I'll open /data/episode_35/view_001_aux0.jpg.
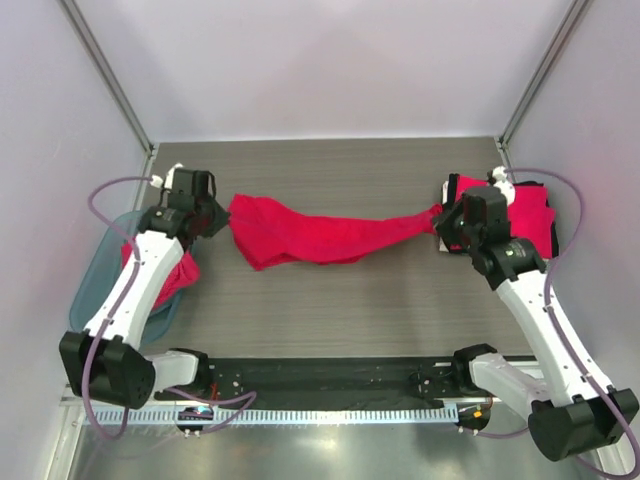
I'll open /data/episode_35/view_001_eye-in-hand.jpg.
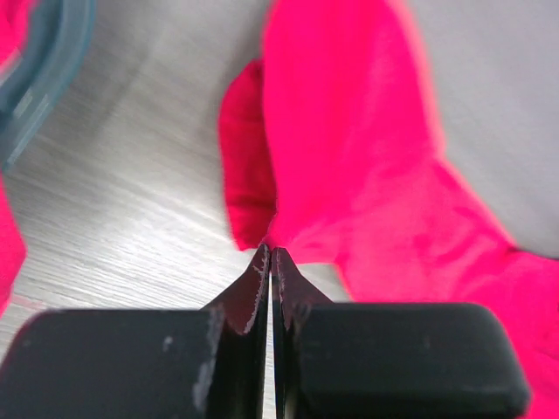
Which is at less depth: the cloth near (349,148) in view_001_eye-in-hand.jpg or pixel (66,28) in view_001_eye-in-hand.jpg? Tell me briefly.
Pixel (66,28) in view_001_eye-in-hand.jpg, by the look of it.

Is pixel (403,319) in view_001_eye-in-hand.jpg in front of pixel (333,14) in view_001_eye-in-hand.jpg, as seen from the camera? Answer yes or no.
Yes

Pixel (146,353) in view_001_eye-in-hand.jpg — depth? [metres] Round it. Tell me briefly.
Roughly 0.03 metres from the viewpoint.

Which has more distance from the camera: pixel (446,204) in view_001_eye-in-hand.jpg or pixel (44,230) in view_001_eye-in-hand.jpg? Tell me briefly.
I think pixel (446,204) in view_001_eye-in-hand.jpg.

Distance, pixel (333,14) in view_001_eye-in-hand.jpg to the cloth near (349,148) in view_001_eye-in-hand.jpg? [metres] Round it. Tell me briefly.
About 0.10 metres apart.

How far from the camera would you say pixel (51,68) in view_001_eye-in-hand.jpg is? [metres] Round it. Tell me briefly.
That's 0.16 metres.

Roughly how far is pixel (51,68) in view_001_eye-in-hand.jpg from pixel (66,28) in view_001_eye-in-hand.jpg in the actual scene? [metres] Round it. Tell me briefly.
Approximately 0.02 metres.

